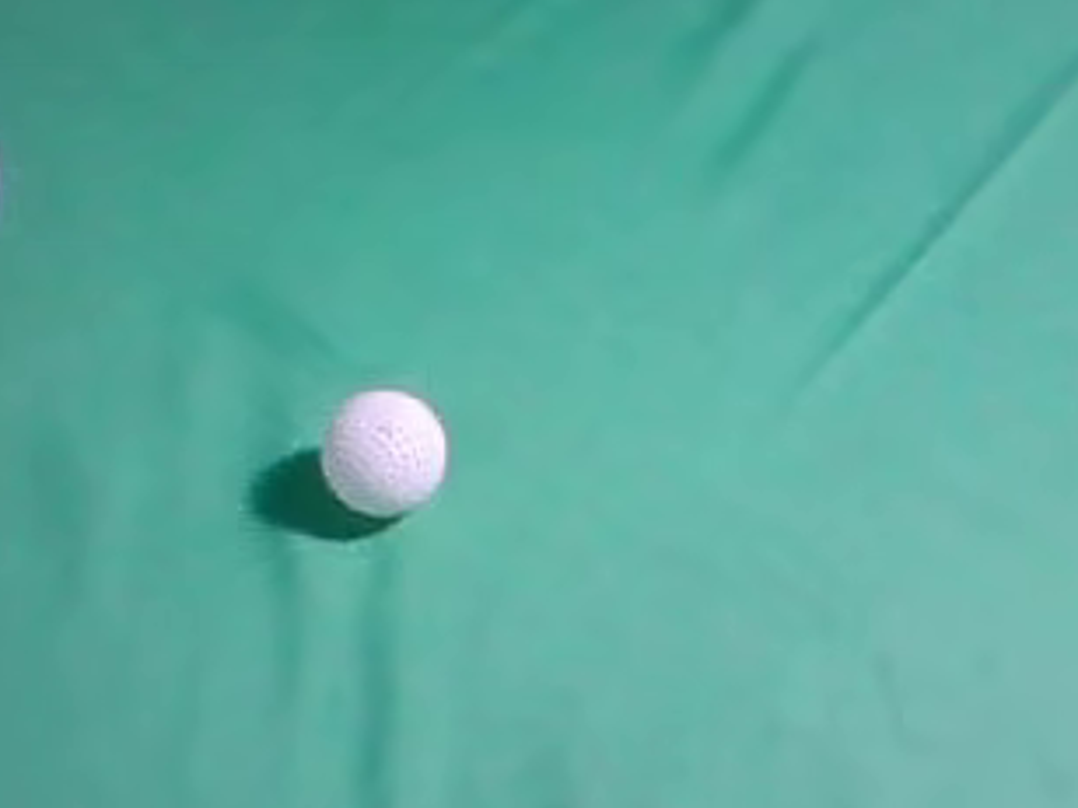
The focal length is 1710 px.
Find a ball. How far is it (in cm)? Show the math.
Location: (386, 452)
Edges: (385, 390), (385, 515)
Span in the image = 515 - 390 = 125 px
Real span ≈ 3.9 cm
Distance = focal length · real span / span in the image = 1710 · 3.9 / 125 = 53.4 cm
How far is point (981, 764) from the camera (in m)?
0.486
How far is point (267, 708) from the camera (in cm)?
50.3
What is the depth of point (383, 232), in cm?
64.4
